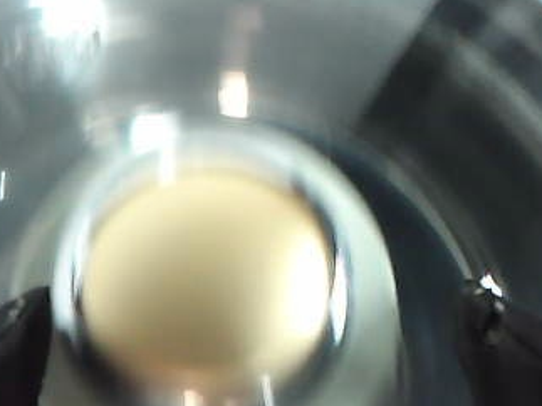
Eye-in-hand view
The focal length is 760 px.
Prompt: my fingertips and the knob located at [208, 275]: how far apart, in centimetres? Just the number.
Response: 2.1

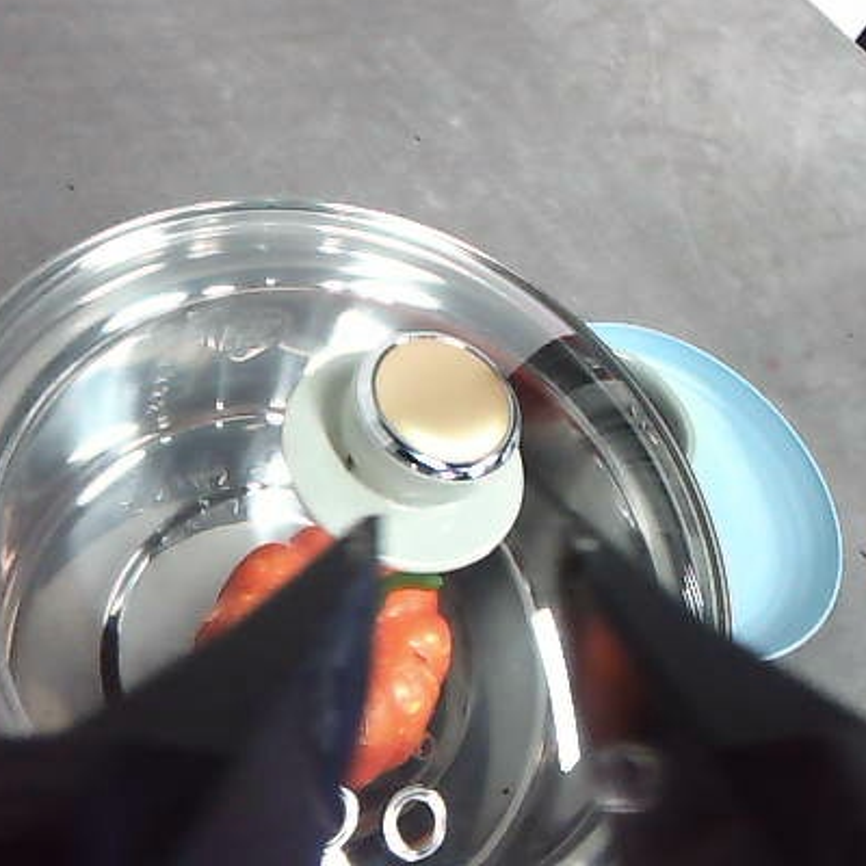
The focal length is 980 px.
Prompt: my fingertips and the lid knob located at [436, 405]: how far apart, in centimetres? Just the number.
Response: 11.9

